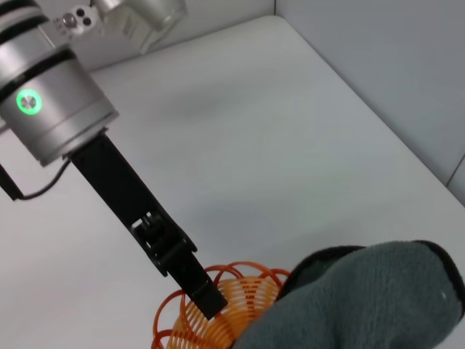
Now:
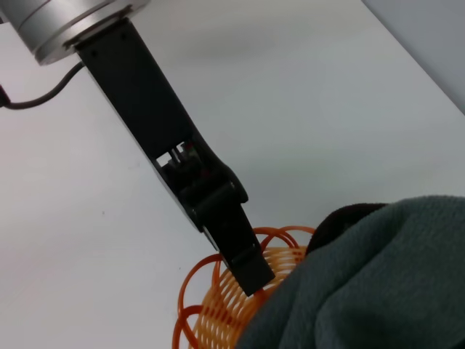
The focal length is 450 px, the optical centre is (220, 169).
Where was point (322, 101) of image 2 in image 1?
[281, 144]
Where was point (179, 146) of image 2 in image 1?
[148, 213]
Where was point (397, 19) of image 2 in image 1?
[345, 64]
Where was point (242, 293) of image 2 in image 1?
[204, 318]
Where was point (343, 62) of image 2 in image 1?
[298, 108]
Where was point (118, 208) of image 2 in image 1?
[112, 250]
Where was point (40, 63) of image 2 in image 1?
[43, 167]
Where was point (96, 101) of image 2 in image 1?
hidden
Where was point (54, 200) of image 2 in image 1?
[58, 248]
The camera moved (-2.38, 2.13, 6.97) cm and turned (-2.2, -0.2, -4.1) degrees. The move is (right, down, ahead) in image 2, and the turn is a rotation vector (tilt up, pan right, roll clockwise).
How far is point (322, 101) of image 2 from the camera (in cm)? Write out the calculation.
Same point in image 1: (281, 144)
Lens distortion: small
Without the rotation = (281, 144) rotated by (2.2, 0.2, 4.1) degrees = (285, 131)
Disparity in x = 285 − 322 = -37 px
Pixels from centre = 285 − 220 = 65 px
Depth = (focal length × move right − pixels from centre × move ahead) ÷ disparity = (450 × (-2.38) − 65 × 6.97) ÷ (-37) = (-1071 − 453.05) ÷ (-37) = -1524.05 ÷ (-37) = 41.2 cm
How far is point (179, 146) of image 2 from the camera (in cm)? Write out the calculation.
Same point in image 1: (148, 213)
Lens distortion: small
Without the rotation = (148, 213) rotated by (2.2, 0.2, 4.1) degrees = (147, 190)
Disparity in y = 190 − 146 = 44 px
Pixels from centre = 190 − 169 = 21 px
Depth = (focal length × move down − pixels from centre × move ahead) ÷ disparity = (450 × 2.13 − 21 × 6.97) ÷ 44 = (958.5 − 146.37) ÷ 44 = 812.13 ÷ 44 = 18.5 cm
